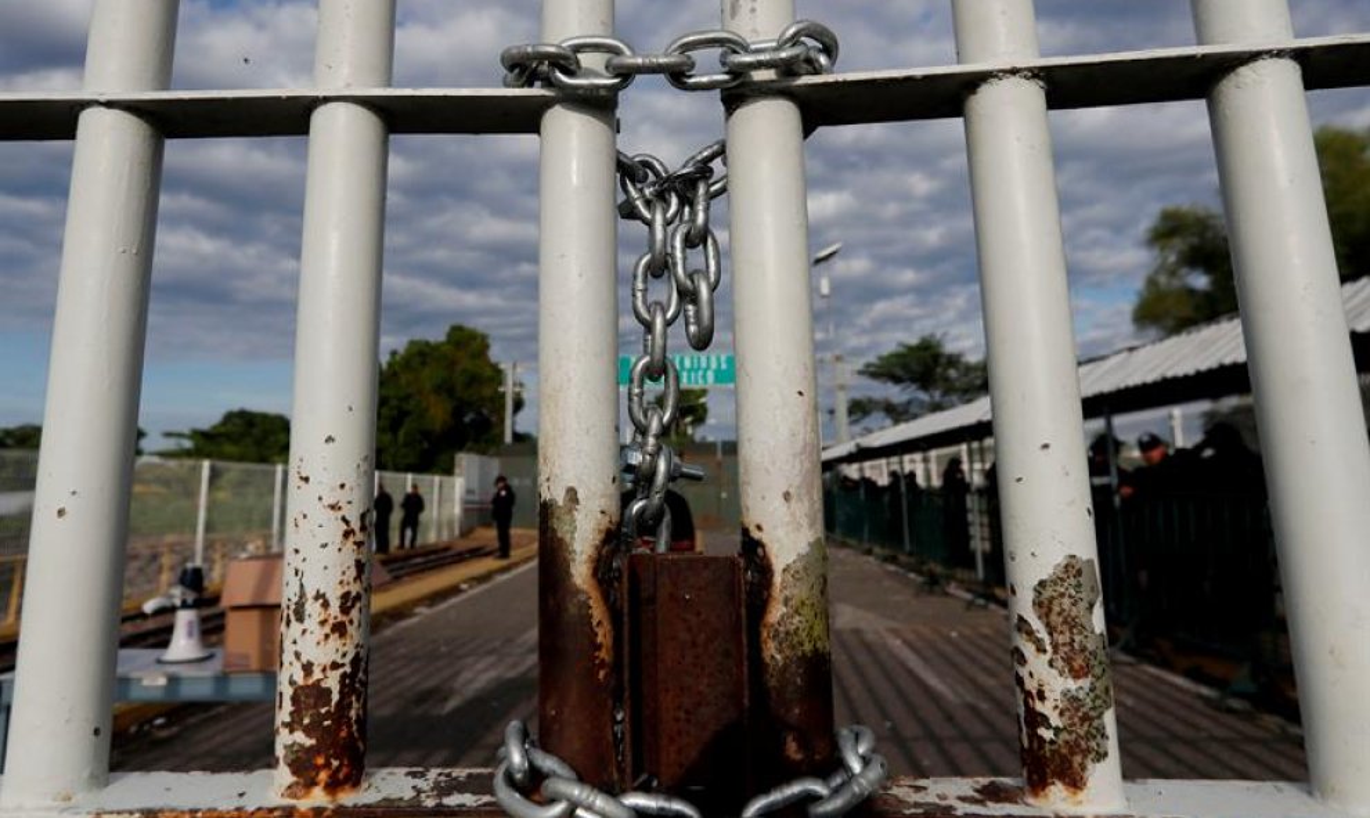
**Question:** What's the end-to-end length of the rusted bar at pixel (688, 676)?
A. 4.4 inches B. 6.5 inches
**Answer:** B. 6.5 inches

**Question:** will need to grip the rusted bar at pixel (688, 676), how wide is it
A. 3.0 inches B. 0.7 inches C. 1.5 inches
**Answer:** A. 3.0 inches

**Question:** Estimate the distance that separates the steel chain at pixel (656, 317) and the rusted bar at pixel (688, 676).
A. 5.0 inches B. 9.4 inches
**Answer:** B. 9.4 inches

